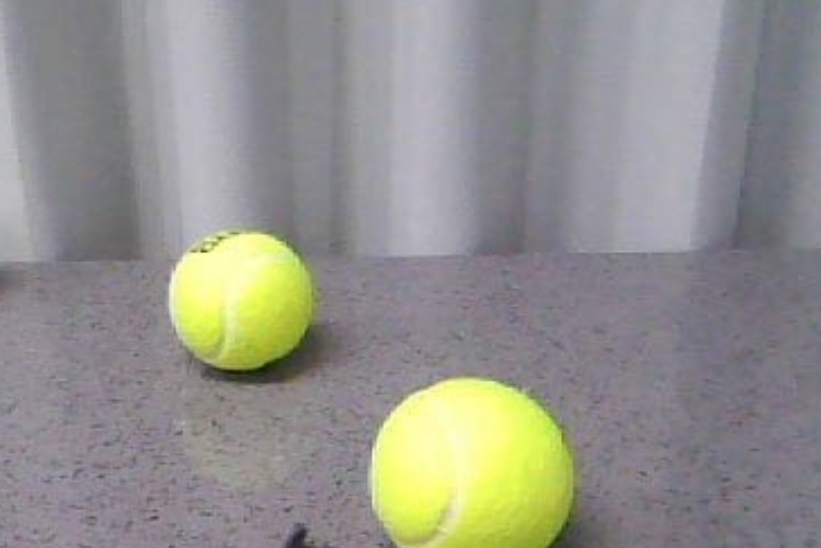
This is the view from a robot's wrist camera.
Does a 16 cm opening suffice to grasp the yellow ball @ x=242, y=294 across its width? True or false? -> true
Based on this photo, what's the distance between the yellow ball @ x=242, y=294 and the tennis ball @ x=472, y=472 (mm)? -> around 180 mm
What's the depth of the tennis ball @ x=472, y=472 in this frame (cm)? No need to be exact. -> around 35 cm
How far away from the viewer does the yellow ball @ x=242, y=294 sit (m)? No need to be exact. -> around 0.50 m
